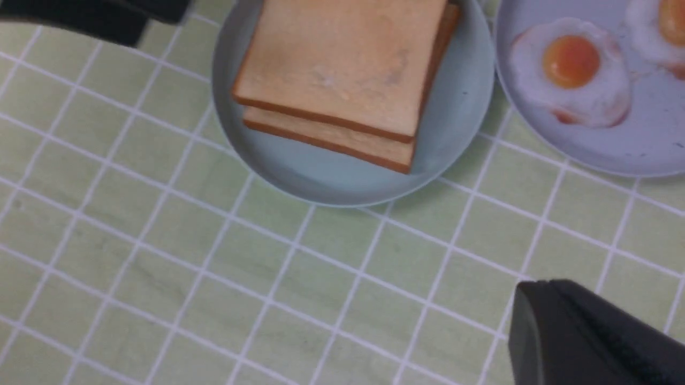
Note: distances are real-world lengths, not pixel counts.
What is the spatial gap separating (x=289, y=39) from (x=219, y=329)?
189mm

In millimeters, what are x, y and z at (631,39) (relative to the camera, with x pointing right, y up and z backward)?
(191, 112, -335)

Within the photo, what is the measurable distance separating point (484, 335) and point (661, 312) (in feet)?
0.37

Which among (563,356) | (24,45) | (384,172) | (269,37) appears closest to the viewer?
(563,356)

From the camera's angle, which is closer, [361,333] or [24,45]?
[361,333]

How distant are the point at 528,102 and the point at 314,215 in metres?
0.16

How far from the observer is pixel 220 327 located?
31.5 centimetres

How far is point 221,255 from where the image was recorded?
32.3 centimetres

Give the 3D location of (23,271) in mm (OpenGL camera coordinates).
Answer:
(-219, -47, -325)

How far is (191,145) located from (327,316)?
150 mm

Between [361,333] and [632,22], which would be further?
[632,22]

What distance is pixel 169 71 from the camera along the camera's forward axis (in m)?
0.35

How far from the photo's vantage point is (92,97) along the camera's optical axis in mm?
345

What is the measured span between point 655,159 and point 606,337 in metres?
0.29

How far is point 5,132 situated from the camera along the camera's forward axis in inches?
13.49

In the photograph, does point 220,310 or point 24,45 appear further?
point 24,45

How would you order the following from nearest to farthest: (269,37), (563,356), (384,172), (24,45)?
(563,356) → (269,37) → (384,172) → (24,45)

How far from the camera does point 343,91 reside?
11.62 inches

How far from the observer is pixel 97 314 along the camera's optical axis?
318 mm

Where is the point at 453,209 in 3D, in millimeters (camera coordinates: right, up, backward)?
(67, -5, -325)

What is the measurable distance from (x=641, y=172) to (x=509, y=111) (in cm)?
9.1

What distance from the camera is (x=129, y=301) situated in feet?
1.05

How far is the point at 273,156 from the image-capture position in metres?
0.33
